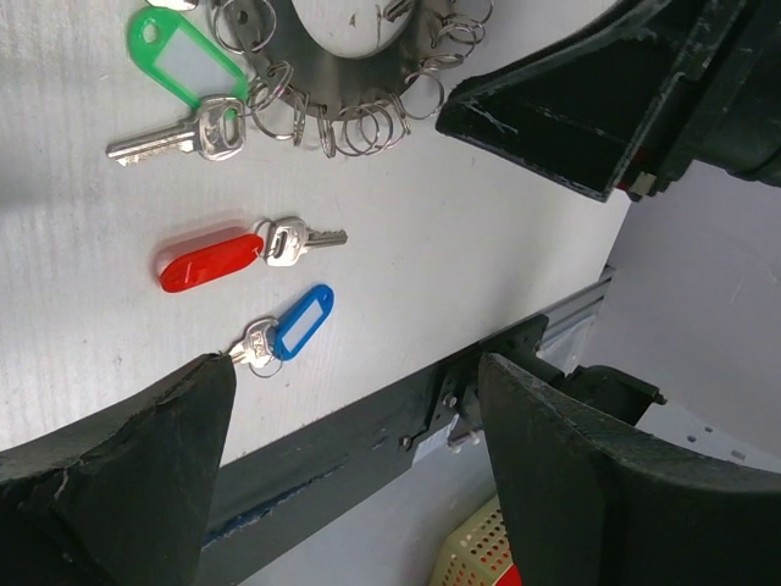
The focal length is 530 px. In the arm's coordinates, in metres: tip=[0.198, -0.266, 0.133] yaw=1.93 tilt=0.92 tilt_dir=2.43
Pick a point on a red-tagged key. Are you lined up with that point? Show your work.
Red-tagged key: at (216, 261)
Spot straight below the gripper: (174, 273)
Offset right in the picture ≈ 0.018 m
Offset up in the picture ≈ -0.001 m
Picture right, in the arm's axes = (cos(yaw), sin(yaw)) = (cos(1.93), sin(1.93)) = (-0.352, 0.936)
Picture up, in the arm's axes = (-sin(yaw), cos(yaw)) = (-0.936, -0.352)
Move = offset right × picture right + offset up × picture up = 0.018 × (-0.352, 0.936) + (-0.001) × (-0.936, -0.352) = (-0.005, 0.017) m
Target = tip + move = (0.198, -0.266) + (-0.005, 0.017) = (0.193, -0.249) m
Length of the move = √((-0.005)² + 0.017²) = 0.018 m
Lined up (within 0.02 m)? 0.018 < 0.02, so yes
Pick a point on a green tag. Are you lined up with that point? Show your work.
Green tag: at (177, 55)
Spot straight below the gripper: (174, 273)
Offset right in the picture ≈ 0.009 m
Offset up in the picture ≈ 0.076 m
Picture right, in the arm's axes = (cos(yaw), sin(yaw)) = (cos(1.93), sin(1.93)) = (-0.352, 0.936)
Picture up, in the arm's axes = (-sin(yaw), cos(yaw)) = (-0.936, -0.352)
Move = offset right × picture right + offset up × picture up = 0.009 × (-0.352, 0.936) + 0.076 × (-0.936, -0.352) = (-0.074, -0.018) m
Target = tip + move = (0.198, -0.266) + (-0.074, -0.018) = (0.124, -0.284) m
Length of the move = √((-0.074)² + (-0.018)²) = 0.076 m
Lined up (within 0.02 m)? 0.076 ≥ 0.02, so no
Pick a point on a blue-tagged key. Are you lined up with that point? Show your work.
Blue-tagged key: at (306, 316)
Spot straight below the gripper: (174, 273)
Offset right in the picture ≈ 0.070 m
Offset up in the picture ≈ -0.051 m
Picture right, in the arm's axes = (cos(yaw), sin(yaw)) = (cos(1.93), sin(1.93)) = (-0.352, 0.936)
Picture up, in the arm's axes = (-sin(yaw), cos(yaw)) = (-0.936, -0.352)
Move = offset right × picture right + offset up × picture up = 0.070 × (-0.352, 0.936) + (-0.051) × (-0.936, -0.352) = (0.023, 0.083) m
Target = tip + move = (0.198, -0.266) + (0.023, 0.083) = (0.221, -0.183) m
Length of the move = √(0.023² + 0.083²) = 0.086 m
Lined up (within 0.02 m)? 0.086 ≥ 0.02, so no
